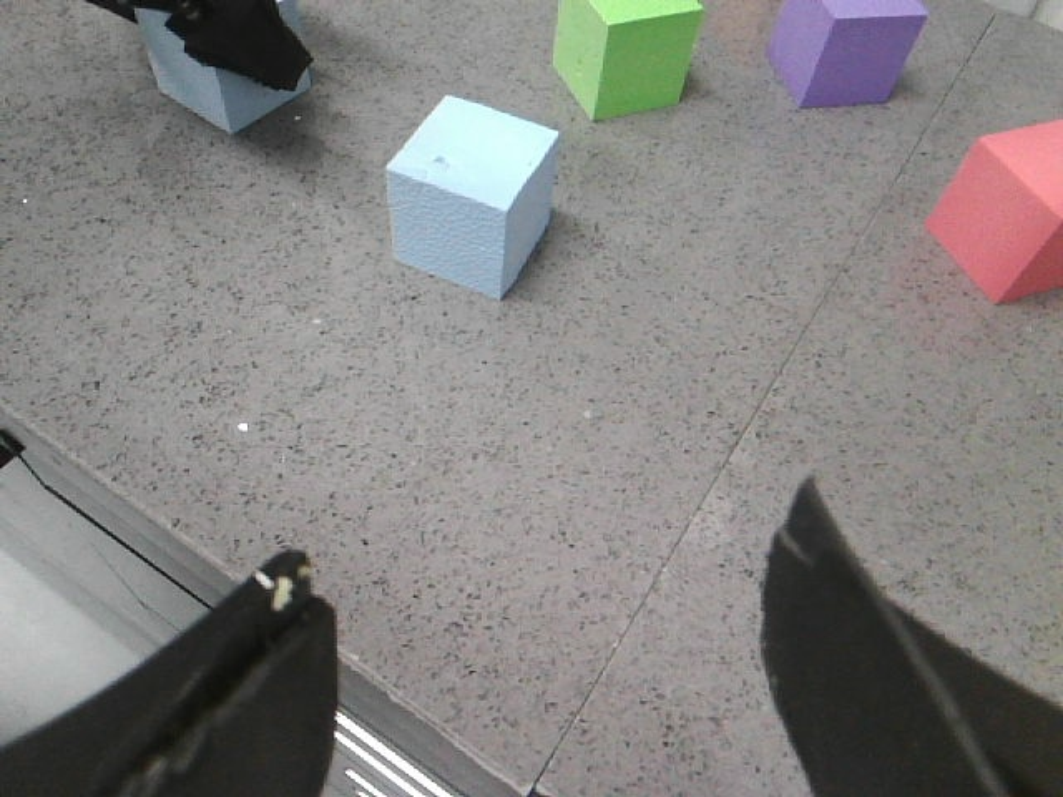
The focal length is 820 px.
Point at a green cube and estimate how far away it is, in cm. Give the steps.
Location: (622, 50)
Endpoints: (553, 59), (690, 59)
Apparent size = 690 - 553 = 137 px
Physical size ≈ 8.3 cm
Depth = focal length · physical size / apparent size = 820 · 8.3 / 137 = 49.7 cm
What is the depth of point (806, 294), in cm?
42.0
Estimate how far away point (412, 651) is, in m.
0.299
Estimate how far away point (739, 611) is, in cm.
31.7
